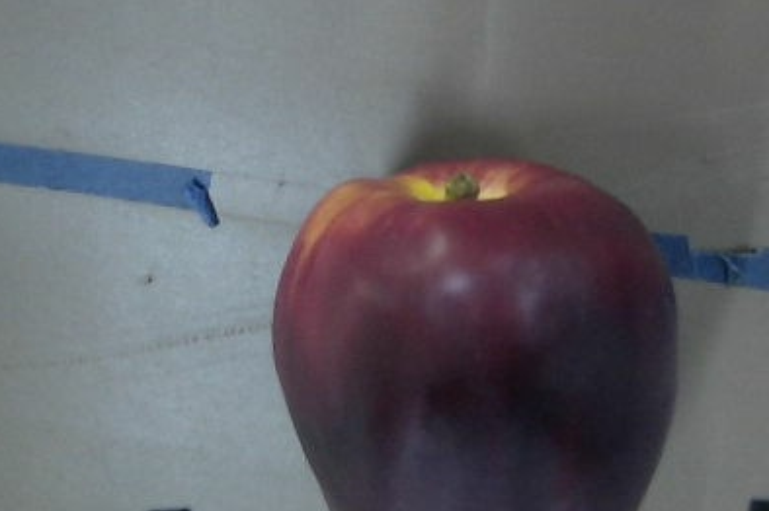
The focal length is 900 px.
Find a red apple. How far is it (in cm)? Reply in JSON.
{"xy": [475, 314], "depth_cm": 14.4}
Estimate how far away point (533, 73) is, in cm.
19.5
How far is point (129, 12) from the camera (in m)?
0.20
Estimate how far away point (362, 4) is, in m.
0.20
